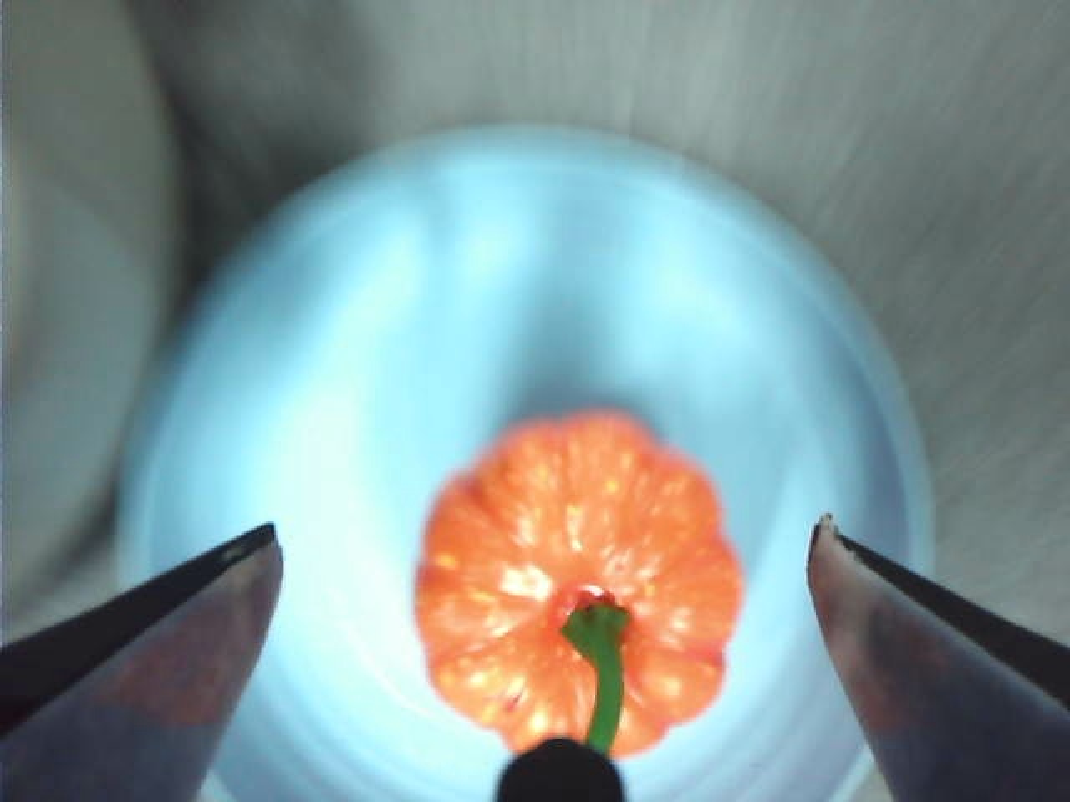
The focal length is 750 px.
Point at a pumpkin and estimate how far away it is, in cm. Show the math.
Pixel: (577, 577)
Edges: (416, 572), (743, 593)
Size in pixels = sqrt((743 - 416)^2 + (593 - 572)^2) = 328 px
Physical size: about 7.1 cm
Distance from the camera = focal length * physical size / size in pixels = 750 * 7.1 / 328 = 16.2 cm
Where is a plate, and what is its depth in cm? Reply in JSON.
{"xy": [336, 335], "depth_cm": 21.5}
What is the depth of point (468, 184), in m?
0.201
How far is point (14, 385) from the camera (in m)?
0.144
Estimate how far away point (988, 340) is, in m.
0.213
